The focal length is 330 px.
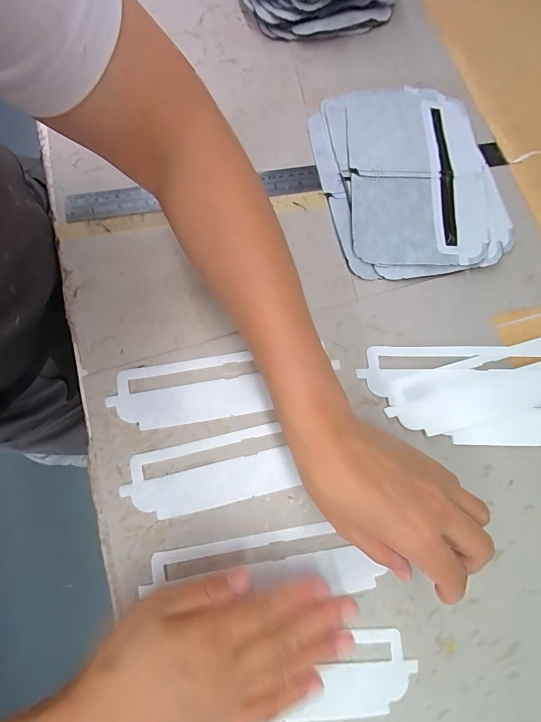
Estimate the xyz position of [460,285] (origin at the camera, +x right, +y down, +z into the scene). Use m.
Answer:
(0.178, -0.072, 0.310)

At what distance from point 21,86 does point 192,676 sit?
32.3cm

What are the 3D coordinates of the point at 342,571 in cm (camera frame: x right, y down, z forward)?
(5.4, 16.0, 26.2)

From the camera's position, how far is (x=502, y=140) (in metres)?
0.34

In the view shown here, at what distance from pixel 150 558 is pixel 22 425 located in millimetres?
238

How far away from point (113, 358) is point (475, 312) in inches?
12.98

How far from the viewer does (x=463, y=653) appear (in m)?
0.26

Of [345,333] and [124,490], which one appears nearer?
[124,490]

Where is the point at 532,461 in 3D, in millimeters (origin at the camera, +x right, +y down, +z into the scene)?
(220, 83, 287)

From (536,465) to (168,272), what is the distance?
0.36 meters

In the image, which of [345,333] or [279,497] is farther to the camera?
[345,333]

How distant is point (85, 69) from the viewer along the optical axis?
148mm

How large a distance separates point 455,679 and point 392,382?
21.8 cm

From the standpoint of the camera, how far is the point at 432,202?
31.3cm

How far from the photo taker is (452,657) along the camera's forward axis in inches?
10.22

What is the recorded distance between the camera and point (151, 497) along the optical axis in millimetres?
259

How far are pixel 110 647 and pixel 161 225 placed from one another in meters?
0.32

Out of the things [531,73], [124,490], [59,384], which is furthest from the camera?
[531,73]

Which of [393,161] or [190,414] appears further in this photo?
[393,161]

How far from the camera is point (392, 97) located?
1.114 feet

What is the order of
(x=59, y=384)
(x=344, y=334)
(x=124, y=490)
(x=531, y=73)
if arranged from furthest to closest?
(x=531, y=73), (x=59, y=384), (x=344, y=334), (x=124, y=490)

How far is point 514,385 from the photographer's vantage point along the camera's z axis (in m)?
0.29

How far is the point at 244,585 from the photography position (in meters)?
0.22
